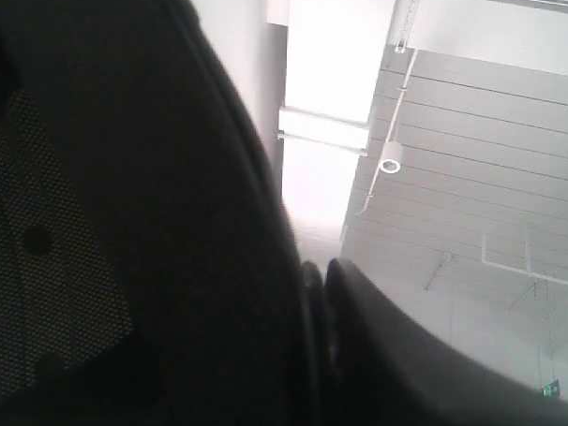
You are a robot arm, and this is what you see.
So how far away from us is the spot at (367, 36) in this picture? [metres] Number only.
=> 2.44
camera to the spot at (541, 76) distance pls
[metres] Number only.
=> 3.47
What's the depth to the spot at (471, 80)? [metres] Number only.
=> 3.63
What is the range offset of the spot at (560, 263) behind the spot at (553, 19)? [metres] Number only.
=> 2.81
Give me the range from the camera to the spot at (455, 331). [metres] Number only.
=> 5.86
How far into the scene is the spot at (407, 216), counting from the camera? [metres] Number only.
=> 5.18
